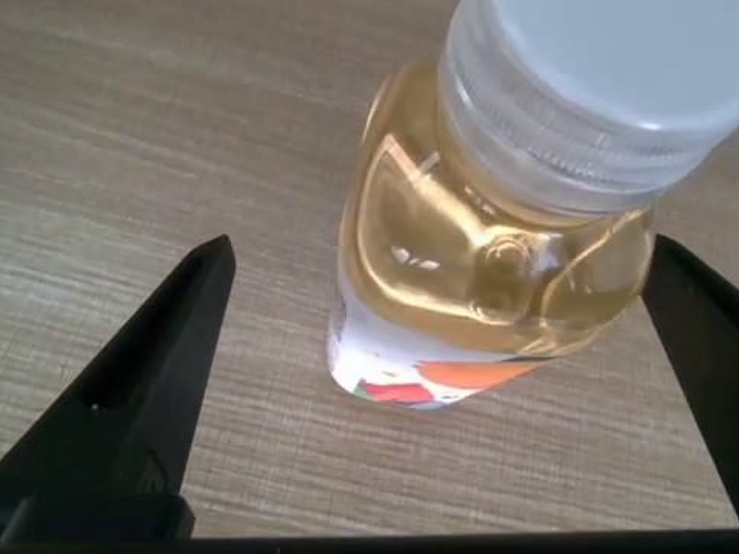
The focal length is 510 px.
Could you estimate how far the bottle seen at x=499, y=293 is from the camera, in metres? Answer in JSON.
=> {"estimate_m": 0.089}
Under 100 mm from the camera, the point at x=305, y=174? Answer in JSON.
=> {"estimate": false}
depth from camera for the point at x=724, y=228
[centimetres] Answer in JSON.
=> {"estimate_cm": 26.3}
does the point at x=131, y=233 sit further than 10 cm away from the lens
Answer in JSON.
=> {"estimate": true}
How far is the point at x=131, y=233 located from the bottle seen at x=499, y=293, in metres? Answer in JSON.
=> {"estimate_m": 0.187}
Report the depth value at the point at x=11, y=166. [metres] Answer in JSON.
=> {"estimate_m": 0.228}
